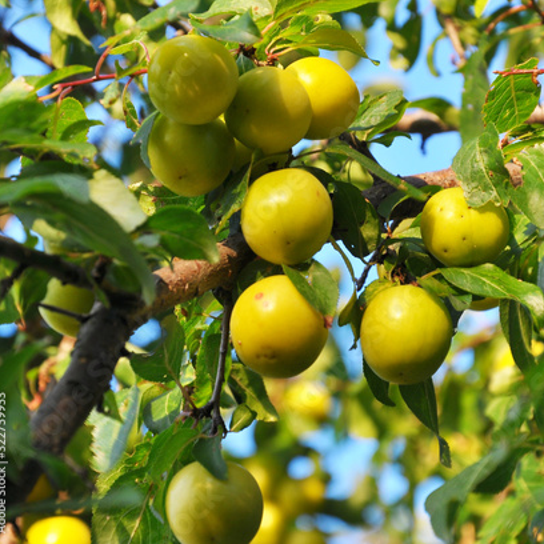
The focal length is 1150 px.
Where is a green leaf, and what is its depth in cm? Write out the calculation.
Location: (92, 232)
Edge pixels: (34, 195), (154, 279)
Size in pixels = sqrt((154 - 34)**2 + (279 - 195)**2) = 146 px
Real size ~ 4.1 cm
Depth = focal length * real size / size in pixels = 1150 * 4.1 / 146 = 32.3 cm
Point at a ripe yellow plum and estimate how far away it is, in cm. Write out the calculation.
Location: (276, 328)
Edge pixels: (252, 284), (300, 372)
Size in pixels = sqrt((300 - 252)**2 + (372 - 284)**2) = 100 px
Real size ~ 3.4 cm
Depth = focal length * real size / size in pixels = 1150 * 3.4 / 100 = 39.1 cm
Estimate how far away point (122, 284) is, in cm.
34.5
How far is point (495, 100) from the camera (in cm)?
44.1
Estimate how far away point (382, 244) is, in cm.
42.3
